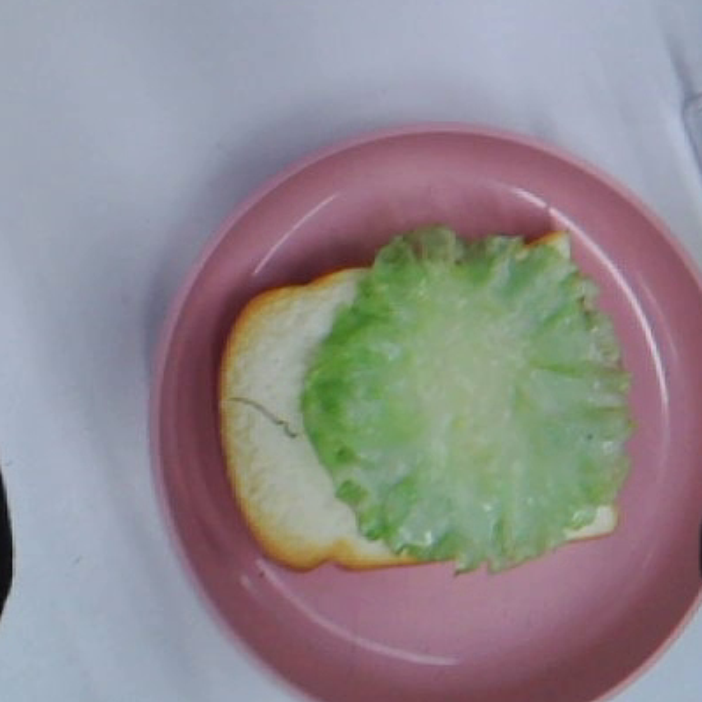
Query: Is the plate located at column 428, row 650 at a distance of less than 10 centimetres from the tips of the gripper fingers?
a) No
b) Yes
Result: a
